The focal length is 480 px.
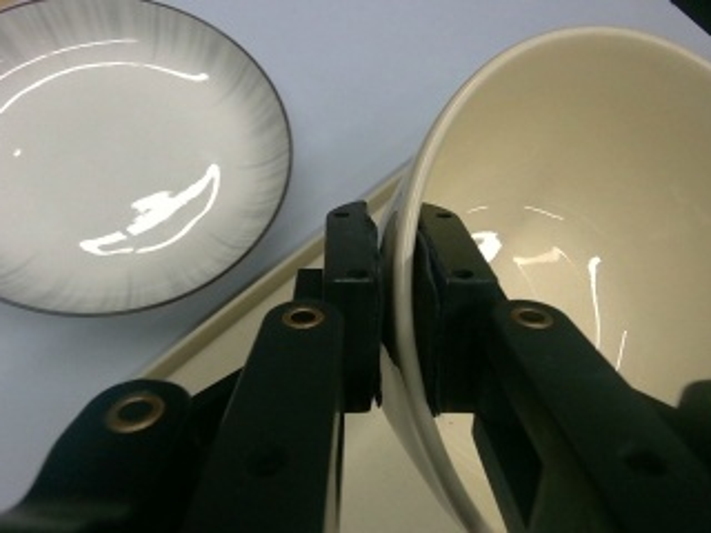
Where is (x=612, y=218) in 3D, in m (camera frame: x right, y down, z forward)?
(0.072, -0.013, 0.135)

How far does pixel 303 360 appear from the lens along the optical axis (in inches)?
2.52

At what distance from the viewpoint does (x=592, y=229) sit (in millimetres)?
139

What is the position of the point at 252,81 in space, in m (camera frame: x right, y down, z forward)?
(-0.058, -0.104, 0.271)

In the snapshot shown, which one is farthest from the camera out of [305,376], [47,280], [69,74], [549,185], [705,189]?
[69,74]

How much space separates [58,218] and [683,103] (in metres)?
0.264

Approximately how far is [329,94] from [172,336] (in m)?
0.180

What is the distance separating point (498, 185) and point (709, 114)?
0.051 m

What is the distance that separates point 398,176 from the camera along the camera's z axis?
0.288m

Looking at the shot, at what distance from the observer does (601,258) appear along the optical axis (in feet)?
0.462

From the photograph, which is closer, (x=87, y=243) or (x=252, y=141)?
(x=87, y=243)

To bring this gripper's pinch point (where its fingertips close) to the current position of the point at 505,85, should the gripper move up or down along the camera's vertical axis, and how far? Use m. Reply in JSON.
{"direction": "up", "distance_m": 0.034}

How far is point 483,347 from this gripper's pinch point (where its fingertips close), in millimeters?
41

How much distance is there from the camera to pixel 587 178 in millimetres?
132

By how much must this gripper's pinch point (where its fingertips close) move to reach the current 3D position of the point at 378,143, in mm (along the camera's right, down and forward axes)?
(10, -74, 201)

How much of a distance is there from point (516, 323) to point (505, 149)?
0.237 ft

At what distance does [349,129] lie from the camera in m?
0.307

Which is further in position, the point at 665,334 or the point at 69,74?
the point at 69,74

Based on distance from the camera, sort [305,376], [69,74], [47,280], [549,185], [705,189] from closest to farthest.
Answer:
1. [305,376]
2. [705,189]
3. [549,185]
4. [47,280]
5. [69,74]

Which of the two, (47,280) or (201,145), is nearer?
(47,280)

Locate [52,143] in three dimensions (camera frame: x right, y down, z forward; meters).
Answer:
(-0.163, -0.066, 0.257)

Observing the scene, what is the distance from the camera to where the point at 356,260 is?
0.086m

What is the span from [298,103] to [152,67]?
0.284 feet

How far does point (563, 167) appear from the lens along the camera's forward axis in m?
0.132

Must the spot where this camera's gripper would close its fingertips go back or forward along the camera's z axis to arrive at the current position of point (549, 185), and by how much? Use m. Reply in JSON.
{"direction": "forward", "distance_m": 0.029}

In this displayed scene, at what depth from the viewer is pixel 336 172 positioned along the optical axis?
294 millimetres

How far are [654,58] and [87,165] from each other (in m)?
0.261
